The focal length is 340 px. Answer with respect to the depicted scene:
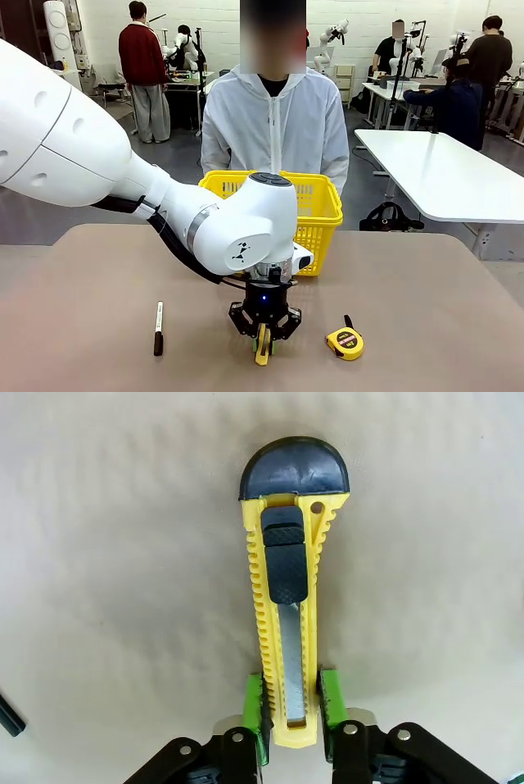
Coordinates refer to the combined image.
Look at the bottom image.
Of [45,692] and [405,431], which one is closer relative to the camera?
[405,431]

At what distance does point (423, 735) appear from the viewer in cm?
9.8

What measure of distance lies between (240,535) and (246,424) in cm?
4.2

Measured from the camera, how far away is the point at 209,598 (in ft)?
0.460

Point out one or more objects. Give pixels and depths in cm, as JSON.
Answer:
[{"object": "yellow box cutter", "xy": [285, 597], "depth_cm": 12.1}]

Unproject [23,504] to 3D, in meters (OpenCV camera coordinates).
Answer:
(-0.110, -0.039, 0.126)

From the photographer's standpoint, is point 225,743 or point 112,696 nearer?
point 225,743

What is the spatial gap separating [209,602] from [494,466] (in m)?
0.133

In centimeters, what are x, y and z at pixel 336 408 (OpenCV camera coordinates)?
(2.6, -6.4, 10.8)

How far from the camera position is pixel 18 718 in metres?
0.185

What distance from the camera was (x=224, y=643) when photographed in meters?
0.149

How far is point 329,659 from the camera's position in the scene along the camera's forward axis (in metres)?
0.150

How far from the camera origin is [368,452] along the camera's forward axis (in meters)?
0.114

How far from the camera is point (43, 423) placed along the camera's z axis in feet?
0.366

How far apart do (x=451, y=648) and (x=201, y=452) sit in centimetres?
14.1

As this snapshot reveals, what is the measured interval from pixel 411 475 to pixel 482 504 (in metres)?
0.036

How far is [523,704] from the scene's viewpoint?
162 mm

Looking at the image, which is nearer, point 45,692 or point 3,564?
point 3,564
